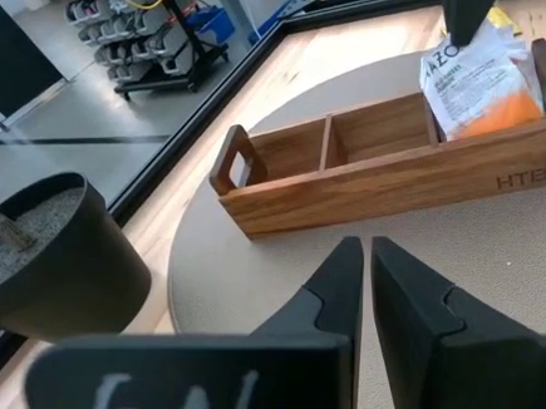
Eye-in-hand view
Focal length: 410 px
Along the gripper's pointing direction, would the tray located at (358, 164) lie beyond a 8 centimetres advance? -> Yes.
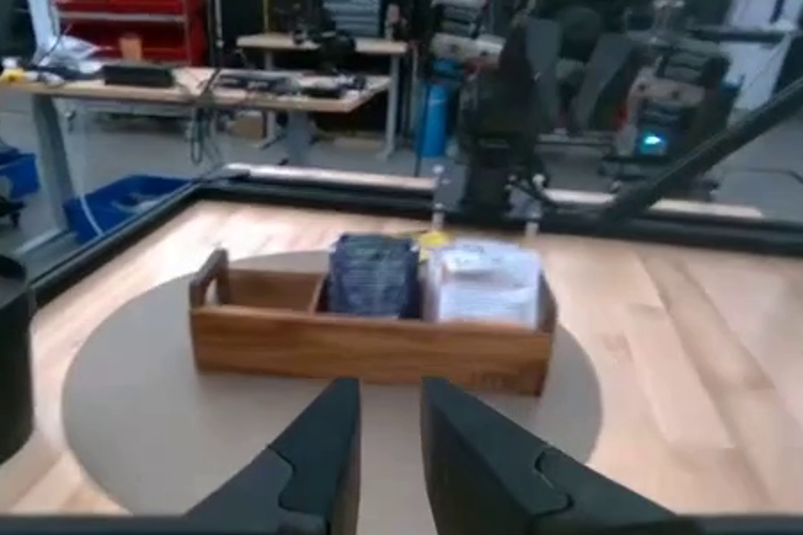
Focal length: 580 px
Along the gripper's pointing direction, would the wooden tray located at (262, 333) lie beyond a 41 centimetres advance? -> No.
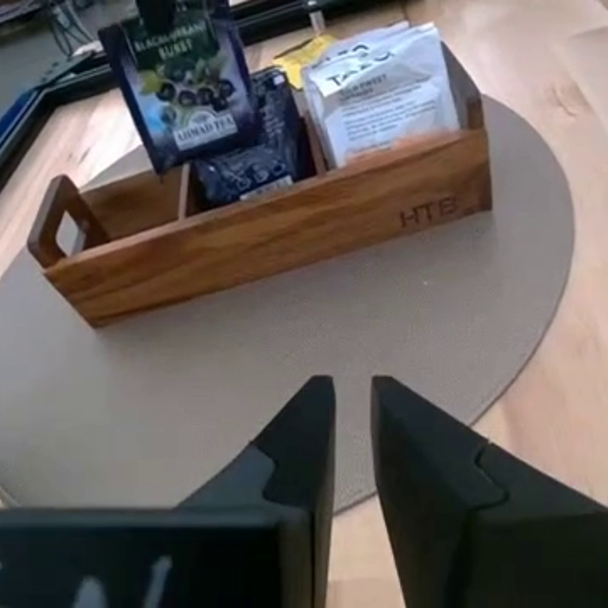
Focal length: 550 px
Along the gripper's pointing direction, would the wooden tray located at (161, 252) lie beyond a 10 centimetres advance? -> Yes.
